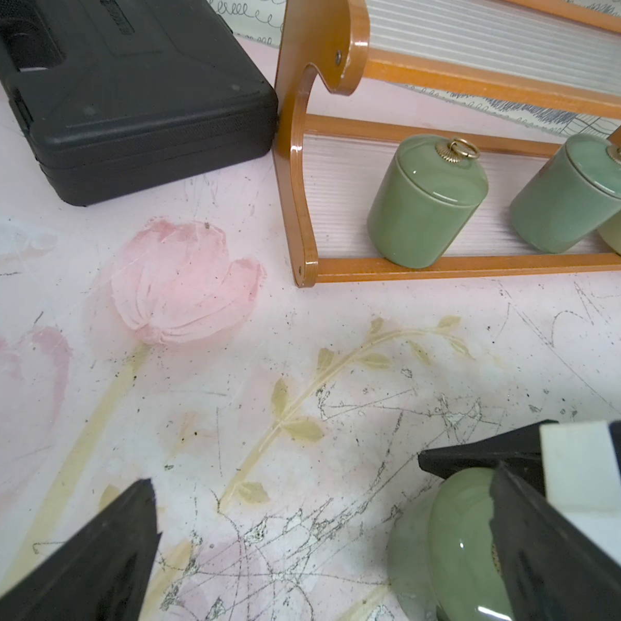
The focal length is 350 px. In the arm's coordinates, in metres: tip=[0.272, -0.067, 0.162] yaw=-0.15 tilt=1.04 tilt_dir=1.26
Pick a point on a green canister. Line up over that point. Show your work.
Green canister: pixel (435, 184)
Where the gripper would land: (264, 516)
Offset right in the picture ≈ 0.090 m
Offset up in the picture ≈ 0.186 m
Picture right, in the arm's axes = (cos(yaw), sin(yaw)) = (cos(-0.15), sin(-0.15)) = (0.989, -0.149)
Picture up, in the arm's axes = (-sin(yaw), cos(yaw)) = (0.149, 0.989)
Move = offset right × picture right + offset up × picture up = 0.090 × (0.989, -0.149) + 0.186 × (0.149, 0.989) = (0.117, 0.171) m
Goal = tip + move = (0.272, -0.067) + (0.117, 0.171) = (0.389, 0.104) m
Length of the move = √(0.117² + 0.171²) = 0.207 m
Lined up to begin with (within 0.02 m)? 0.207 ≥ 0.02, so no
